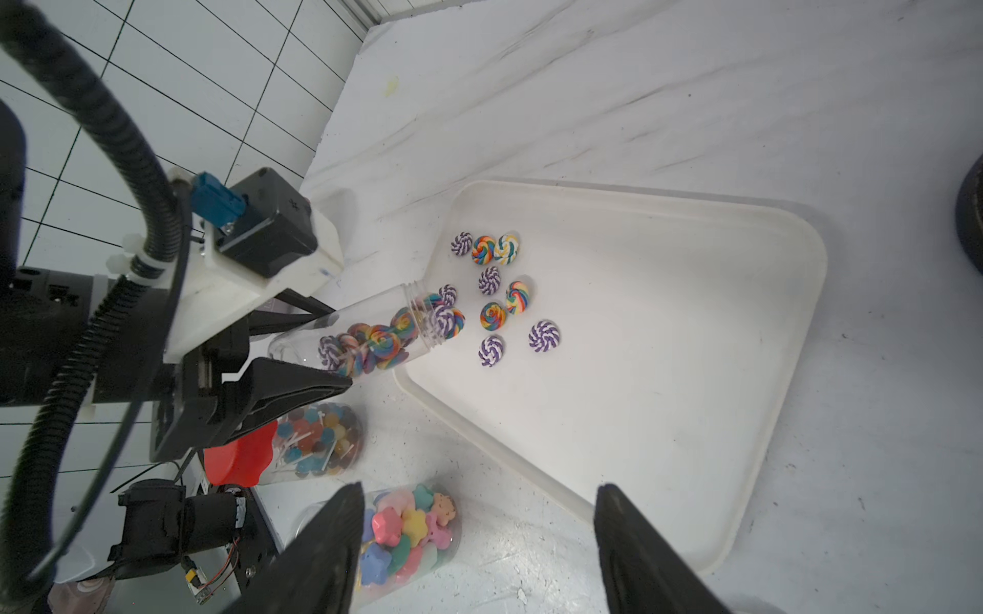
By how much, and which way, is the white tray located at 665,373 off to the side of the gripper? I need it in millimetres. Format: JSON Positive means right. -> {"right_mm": 127}
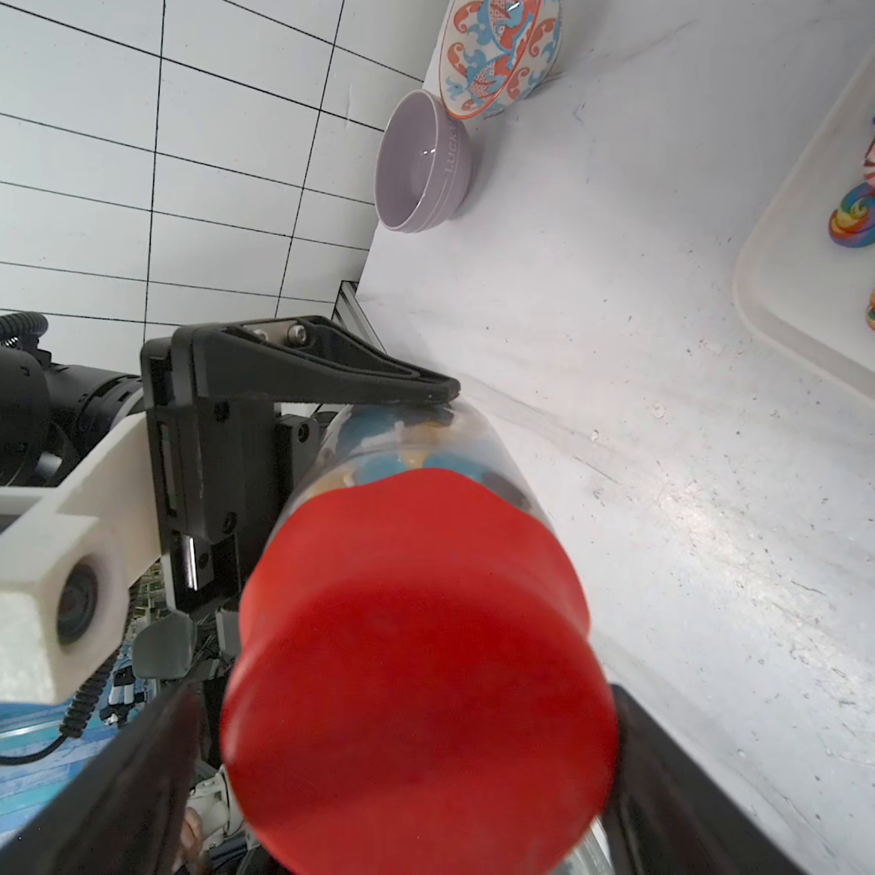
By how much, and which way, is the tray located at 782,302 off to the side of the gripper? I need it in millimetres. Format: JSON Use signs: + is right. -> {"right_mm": 200}
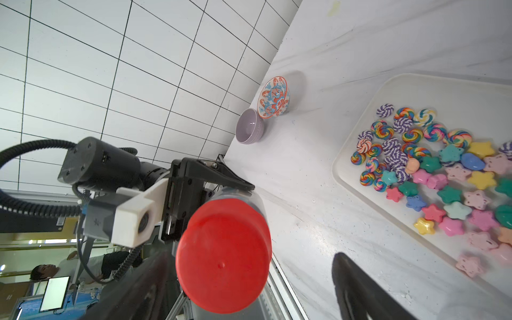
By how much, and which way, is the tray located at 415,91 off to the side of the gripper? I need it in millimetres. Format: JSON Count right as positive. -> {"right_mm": 288}
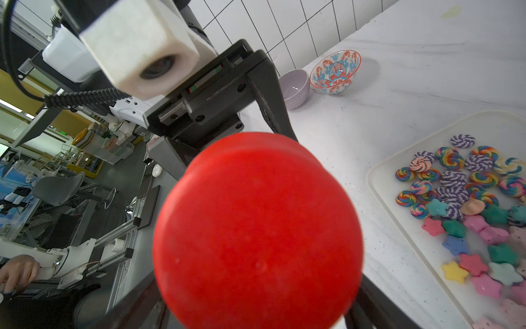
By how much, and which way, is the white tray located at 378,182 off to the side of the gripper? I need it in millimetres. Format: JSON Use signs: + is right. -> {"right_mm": 225}
